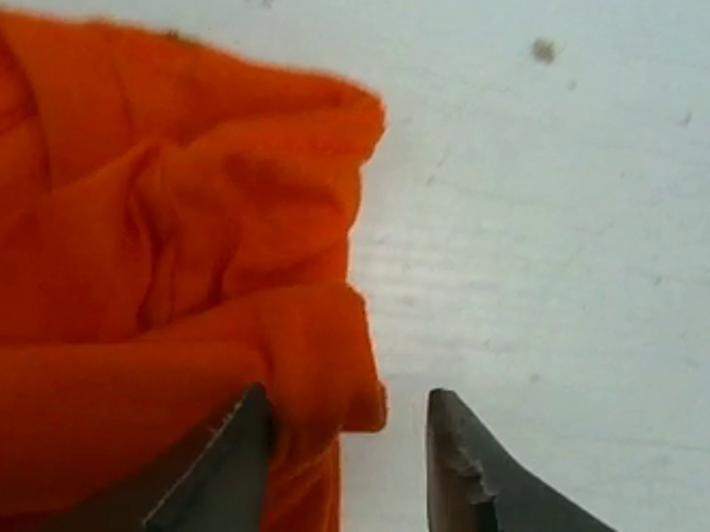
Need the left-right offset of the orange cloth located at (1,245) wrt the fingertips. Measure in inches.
2.7 in to the left
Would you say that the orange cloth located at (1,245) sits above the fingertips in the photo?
yes
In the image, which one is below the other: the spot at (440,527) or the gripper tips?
the spot at (440,527)
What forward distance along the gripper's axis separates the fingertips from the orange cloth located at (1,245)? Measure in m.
0.034 m
